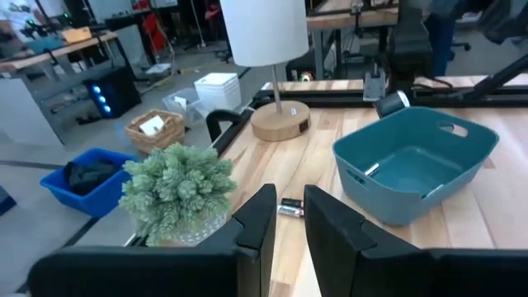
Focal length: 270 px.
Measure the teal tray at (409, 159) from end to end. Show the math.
Physical span ≈ 21.0 cm
Edges: (350, 197), (465, 120)
Apparent span = √((465 - 350)² + (197 - 120)²) = 138 px
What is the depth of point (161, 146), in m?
2.221
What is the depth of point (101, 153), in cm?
215.1
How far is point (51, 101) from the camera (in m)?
3.205
